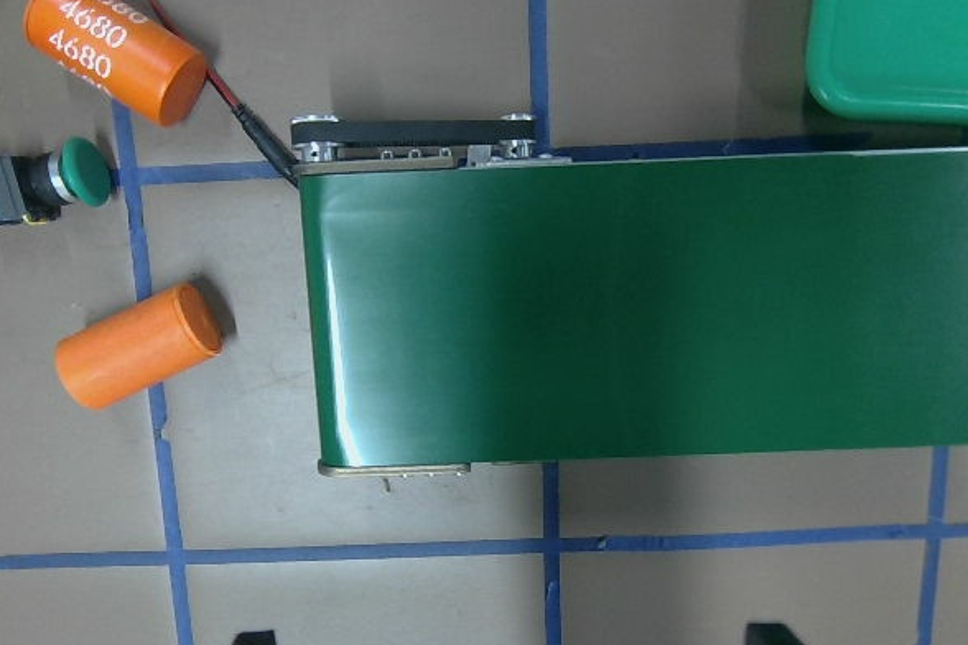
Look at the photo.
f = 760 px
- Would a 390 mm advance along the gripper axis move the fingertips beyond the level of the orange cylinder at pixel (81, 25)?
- yep
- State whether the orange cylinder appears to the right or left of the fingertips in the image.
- left
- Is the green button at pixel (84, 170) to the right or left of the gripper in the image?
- left
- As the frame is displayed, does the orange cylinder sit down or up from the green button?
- up
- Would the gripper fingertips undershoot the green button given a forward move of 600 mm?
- nope
